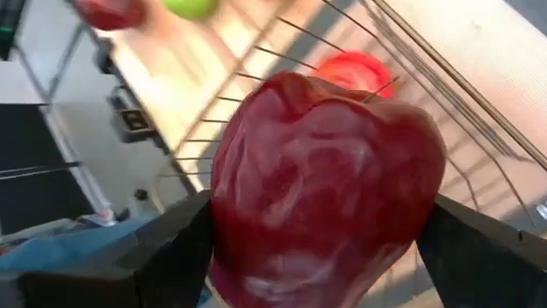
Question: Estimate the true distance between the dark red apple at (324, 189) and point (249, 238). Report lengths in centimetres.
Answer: Point (249, 238) lies at a distance from the dark red apple at (324, 189) of about 2.4 cm.

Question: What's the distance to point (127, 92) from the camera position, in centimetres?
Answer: Seen from the camera, point (127, 92) lies at a depth of 54.2 cm.

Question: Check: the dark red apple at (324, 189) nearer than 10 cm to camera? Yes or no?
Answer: yes

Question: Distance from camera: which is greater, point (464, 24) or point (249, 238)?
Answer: Measured from the camera, the farther of point (464, 24) and point (249, 238) is point (464, 24).

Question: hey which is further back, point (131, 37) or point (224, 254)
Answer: Between point (131, 37) and point (224, 254), the more distant from the lens is point (131, 37).

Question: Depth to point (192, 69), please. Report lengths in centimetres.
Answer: From the viewpoint of this photo, point (192, 69) is 46.2 cm away.

